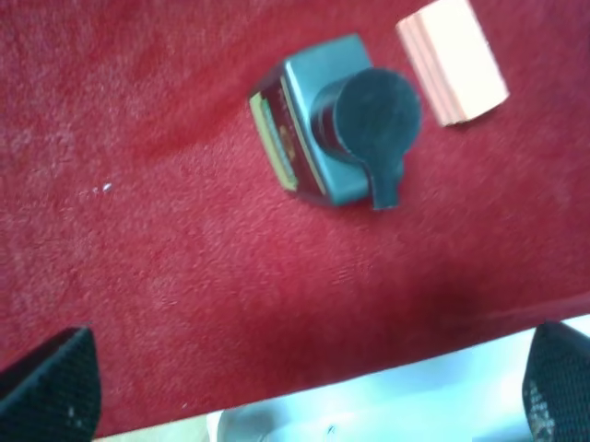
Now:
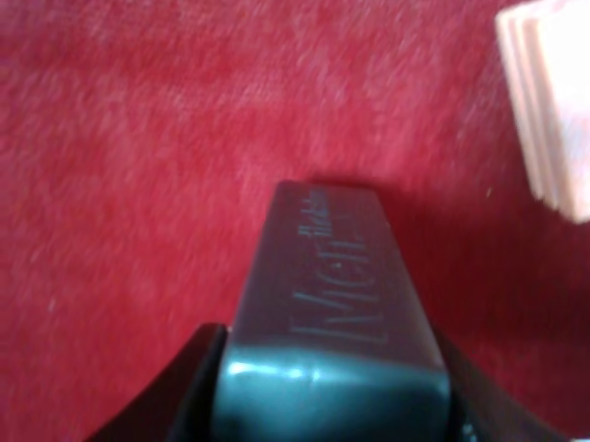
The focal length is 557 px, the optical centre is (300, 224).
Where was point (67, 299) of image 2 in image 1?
[159, 241]
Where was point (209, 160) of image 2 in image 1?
[248, 127]
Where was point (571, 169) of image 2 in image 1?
[459, 89]
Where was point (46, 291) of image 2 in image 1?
[144, 236]
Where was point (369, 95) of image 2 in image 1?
hidden
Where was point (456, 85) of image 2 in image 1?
[385, 64]
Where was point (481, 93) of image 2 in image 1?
[400, 68]
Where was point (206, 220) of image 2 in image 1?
[249, 169]
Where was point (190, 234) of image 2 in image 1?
[239, 180]
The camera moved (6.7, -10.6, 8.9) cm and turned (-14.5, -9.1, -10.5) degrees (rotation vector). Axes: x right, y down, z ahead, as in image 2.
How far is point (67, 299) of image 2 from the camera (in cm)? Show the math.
Match in image 1: (159, 241)
Lens distortion: small
With the camera's turn undone = (159, 241) rotated by (14.5, 9.1, 10.5) degrees = (260, 82)
Shift in y = 82 - 299 = -217 px
Pixels from centre = 82 - 224 = -142 px
Depth = (focal length × move down - pixels from centre × move ahead) / shift = (557 × (-10.6) - (-142) × 8.9) / (-217) = (-5904.2 - (-1263.8)) / (-217) = -4640.4 / (-217) = 21.4 cm
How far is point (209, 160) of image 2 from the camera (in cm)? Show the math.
Match in image 1: (248, 127)
Lens distortion: small
With the camera's turn undone = (248, 127) rotated by (14.5, 9.1, 10.5) degrees = (370, -28)
Shift in y = -28 - 160 = -188 px
Pixels from centre = -28 - 224 = -252 px
Depth = (focal length × move down - pixels from centre × move ahead) / shift = (557 × (-10.6) - (-252) × 8.9) / (-188) = (-5904.2 - (-2242.8)) / (-188) = -3661.4 / (-188) = 19.5 cm
